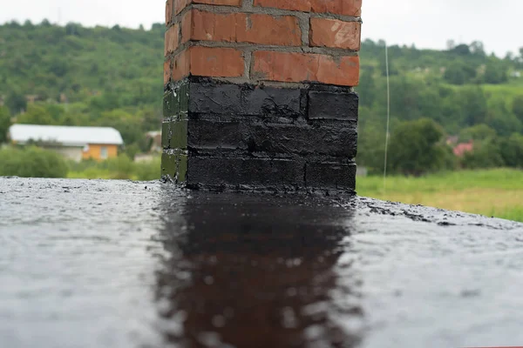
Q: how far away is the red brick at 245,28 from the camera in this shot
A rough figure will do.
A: Close to 1.8 m.
